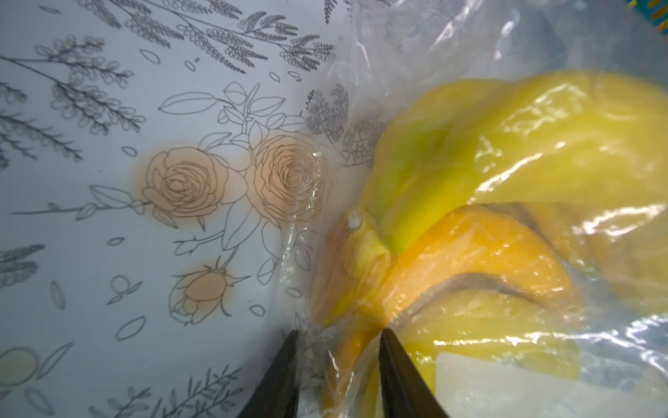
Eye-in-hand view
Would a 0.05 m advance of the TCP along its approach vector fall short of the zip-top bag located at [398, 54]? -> Yep
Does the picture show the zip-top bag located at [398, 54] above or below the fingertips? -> Above
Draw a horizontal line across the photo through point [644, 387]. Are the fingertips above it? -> Yep
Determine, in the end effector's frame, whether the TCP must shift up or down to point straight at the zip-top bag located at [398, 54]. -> Up
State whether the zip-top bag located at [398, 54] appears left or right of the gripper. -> Right
